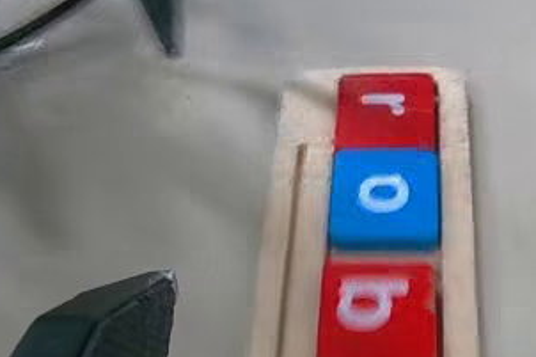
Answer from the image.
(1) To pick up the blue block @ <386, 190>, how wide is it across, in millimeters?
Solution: 31
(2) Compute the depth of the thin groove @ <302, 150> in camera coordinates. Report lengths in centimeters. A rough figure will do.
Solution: 23
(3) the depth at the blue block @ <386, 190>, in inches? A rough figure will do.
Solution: 8
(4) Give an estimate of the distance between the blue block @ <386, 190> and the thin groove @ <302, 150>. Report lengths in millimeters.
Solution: 37
